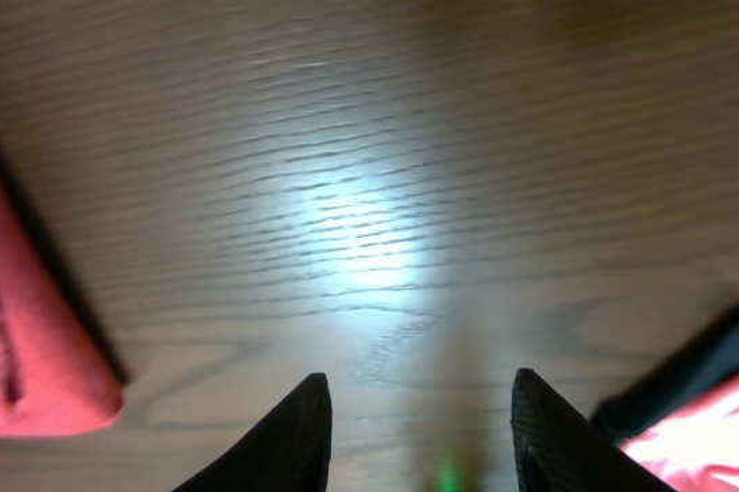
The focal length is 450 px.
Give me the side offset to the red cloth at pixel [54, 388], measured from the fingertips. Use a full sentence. The left/right displacement of the red cloth at pixel [54, 388] relative to the tool tip is 17.0 cm to the left.
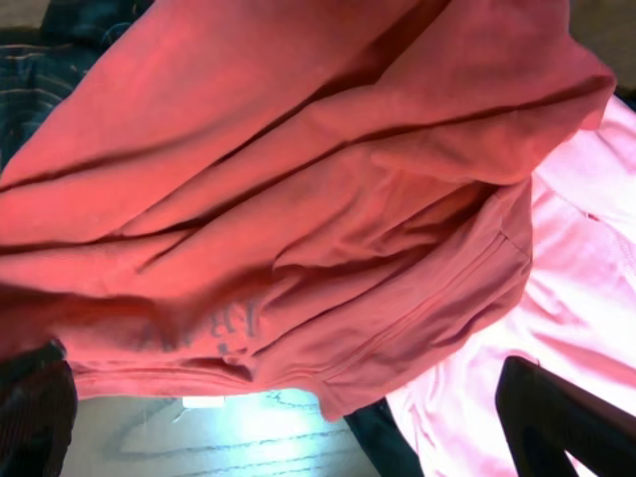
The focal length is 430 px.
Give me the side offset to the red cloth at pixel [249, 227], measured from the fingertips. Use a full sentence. The left/right displacement of the red cloth at pixel [249, 227] relative to the tool tip is 2.4 cm to the left.
